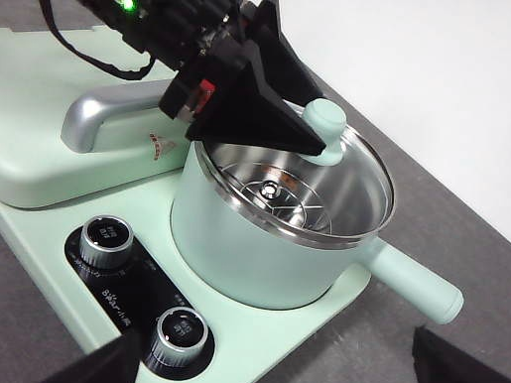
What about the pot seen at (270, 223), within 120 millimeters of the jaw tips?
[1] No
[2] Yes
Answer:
[1]
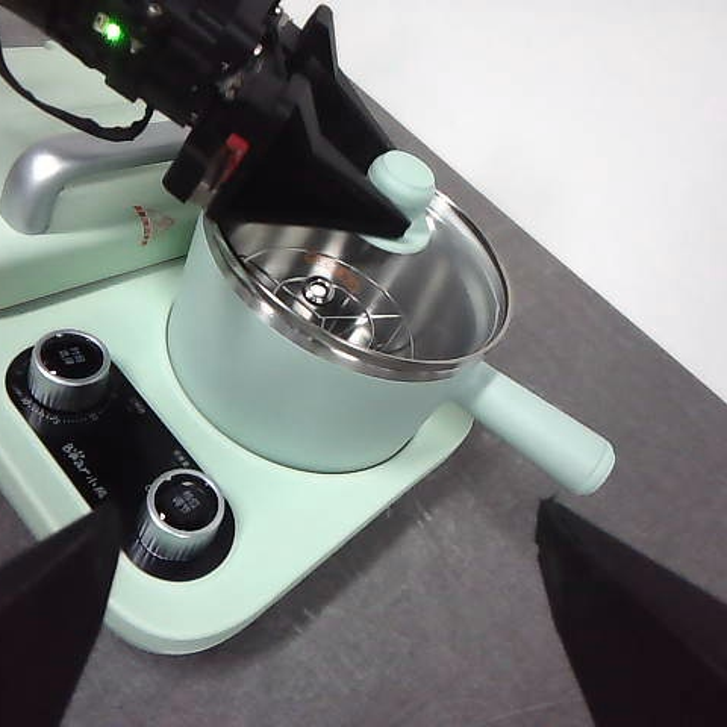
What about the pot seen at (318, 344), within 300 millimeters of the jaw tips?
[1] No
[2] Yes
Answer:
[2]
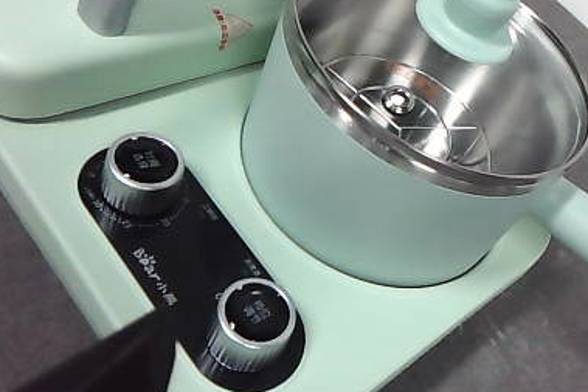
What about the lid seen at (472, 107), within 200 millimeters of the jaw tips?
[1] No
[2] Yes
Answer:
[1]
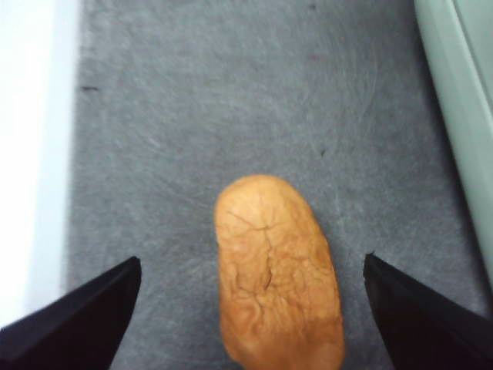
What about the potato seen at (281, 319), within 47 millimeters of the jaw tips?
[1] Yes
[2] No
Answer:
[1]
